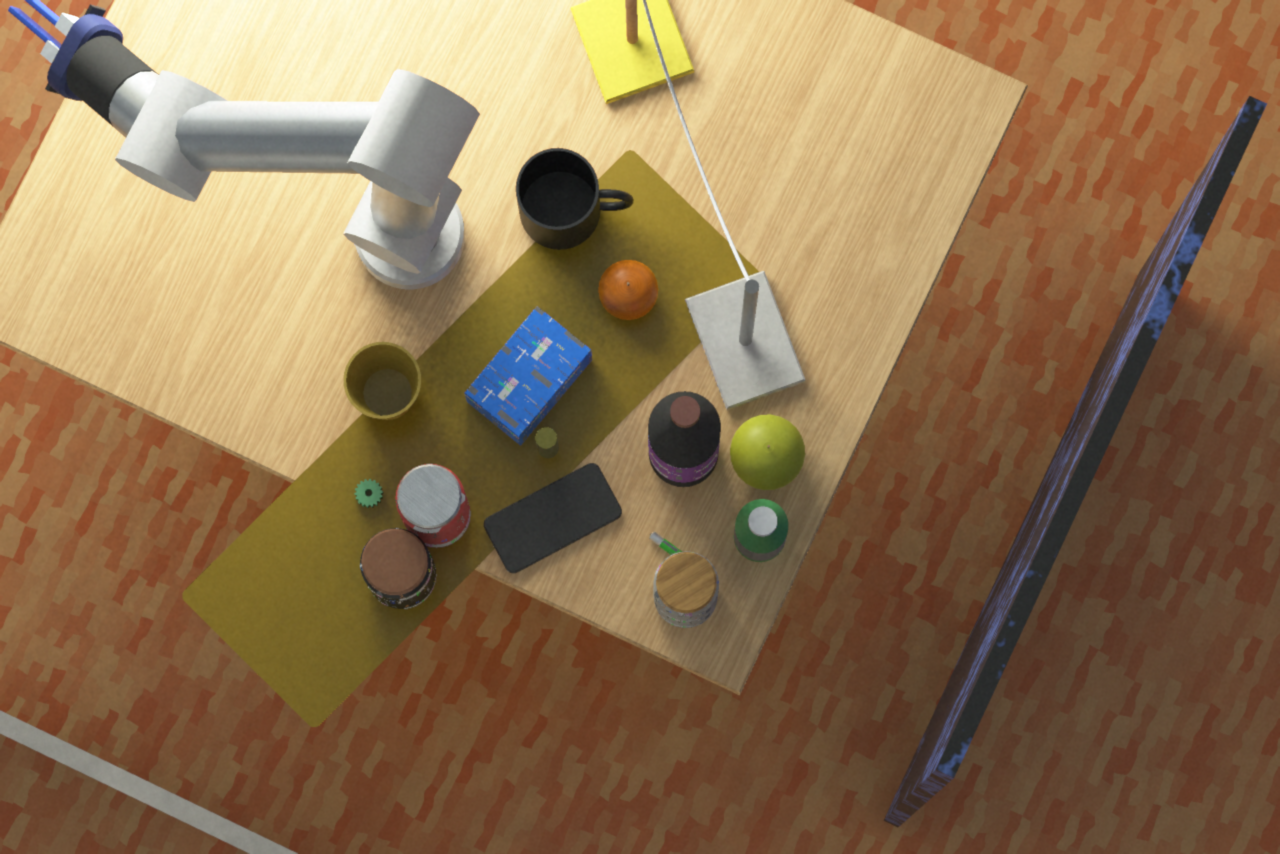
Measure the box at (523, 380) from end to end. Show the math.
Real span ≈ 12.7 cm
Endpoints: (491, 420), (566, 330)
Span in the image = sqrt((566 - 491)^2 + (420 - 330)^2) = 117 px
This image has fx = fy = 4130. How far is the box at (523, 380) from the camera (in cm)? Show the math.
Distance from the camera = focal length * real span / span in the image = 4130 * 12.7 / 117 = 448.3 cm
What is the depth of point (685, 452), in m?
4.260
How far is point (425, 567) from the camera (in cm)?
432.1
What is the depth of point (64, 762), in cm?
403.1
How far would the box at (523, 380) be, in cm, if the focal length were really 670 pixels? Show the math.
Distance from the camera = focal length * real span / span in the image = 670 * 12.7 / 117 = 72.7 cm
